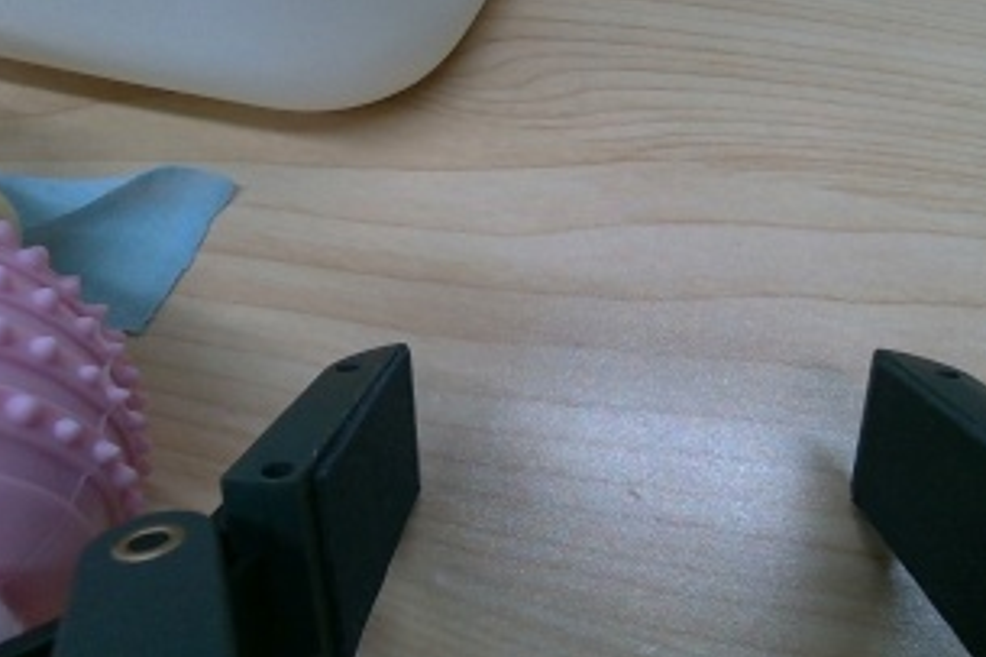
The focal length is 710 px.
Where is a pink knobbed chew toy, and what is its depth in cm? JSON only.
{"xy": [24, 448], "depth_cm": 6.8}
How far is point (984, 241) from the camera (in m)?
0.13
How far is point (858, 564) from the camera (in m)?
0.10
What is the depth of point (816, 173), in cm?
13.6
